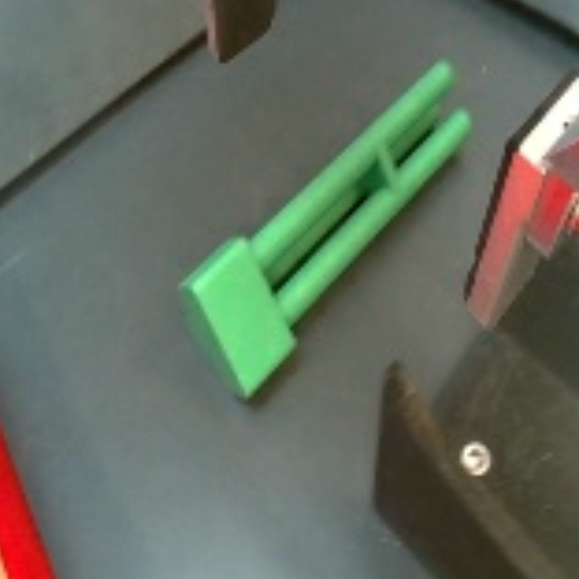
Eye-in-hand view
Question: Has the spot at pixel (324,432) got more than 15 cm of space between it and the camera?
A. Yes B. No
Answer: A

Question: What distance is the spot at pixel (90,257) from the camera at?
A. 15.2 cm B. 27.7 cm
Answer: B

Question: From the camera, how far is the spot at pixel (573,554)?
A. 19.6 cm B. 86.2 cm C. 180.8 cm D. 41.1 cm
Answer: A

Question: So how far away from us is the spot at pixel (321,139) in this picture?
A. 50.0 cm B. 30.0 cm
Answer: B

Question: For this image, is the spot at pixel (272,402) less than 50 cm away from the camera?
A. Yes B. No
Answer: A

